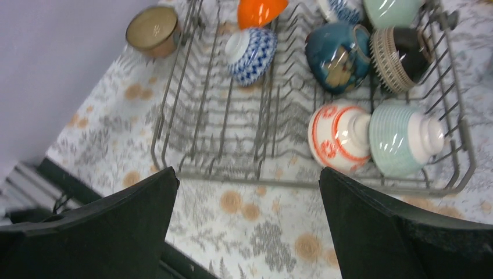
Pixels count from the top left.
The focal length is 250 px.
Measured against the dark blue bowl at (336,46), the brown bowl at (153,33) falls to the left in the image.
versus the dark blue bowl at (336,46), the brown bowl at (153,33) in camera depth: farther
